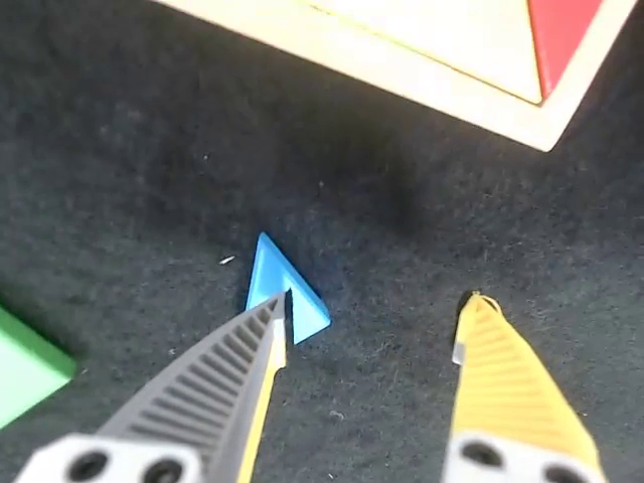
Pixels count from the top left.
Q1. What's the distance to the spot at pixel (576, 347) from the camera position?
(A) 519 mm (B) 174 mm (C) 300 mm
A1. (B)

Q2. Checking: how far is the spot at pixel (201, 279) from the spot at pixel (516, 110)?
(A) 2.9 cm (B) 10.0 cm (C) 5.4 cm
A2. (B)

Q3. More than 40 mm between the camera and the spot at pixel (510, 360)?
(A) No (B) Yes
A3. (B)

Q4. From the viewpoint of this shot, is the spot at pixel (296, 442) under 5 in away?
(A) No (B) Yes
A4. (A)

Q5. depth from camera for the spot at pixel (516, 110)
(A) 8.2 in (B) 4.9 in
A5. (B)

